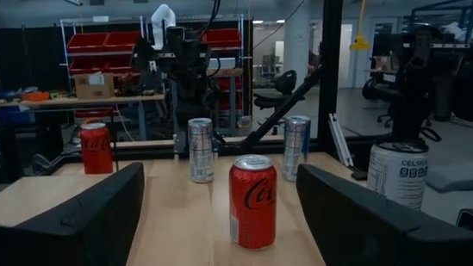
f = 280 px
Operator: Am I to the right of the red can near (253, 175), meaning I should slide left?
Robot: no
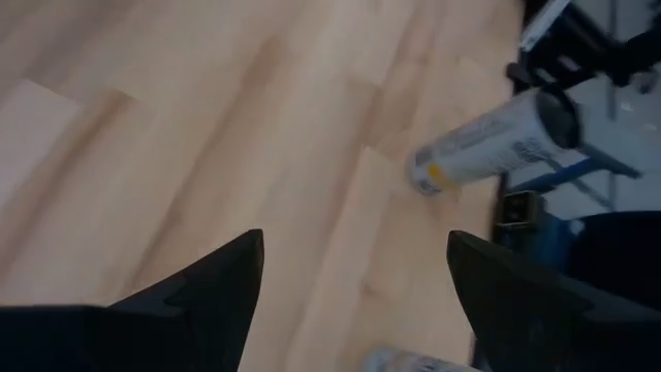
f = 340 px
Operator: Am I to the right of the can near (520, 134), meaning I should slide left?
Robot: no
